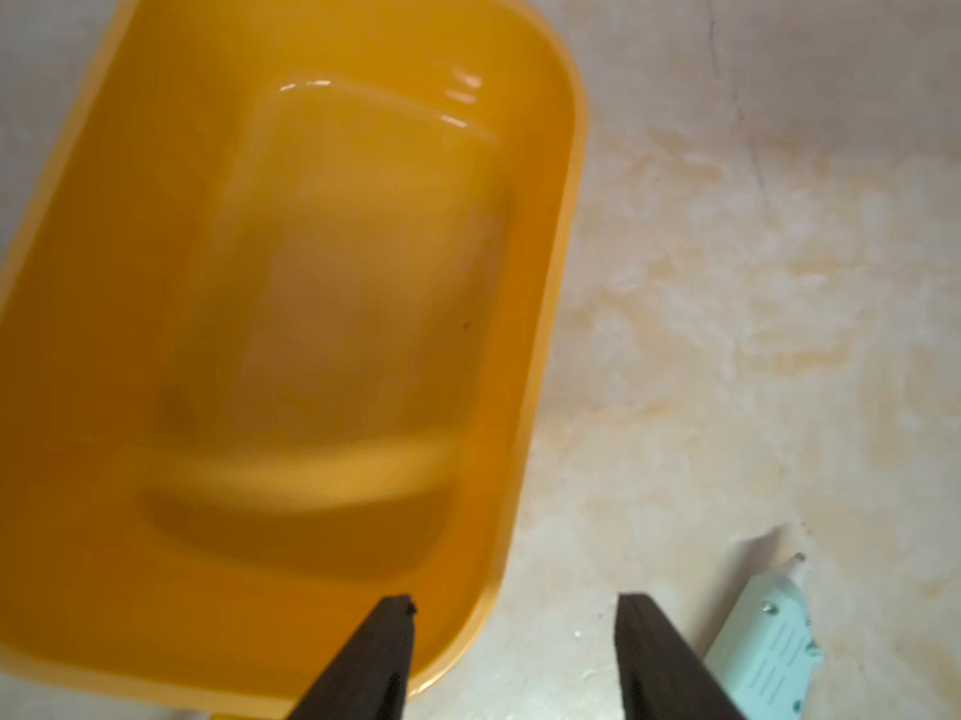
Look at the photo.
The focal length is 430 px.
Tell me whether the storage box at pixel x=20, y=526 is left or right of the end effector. left
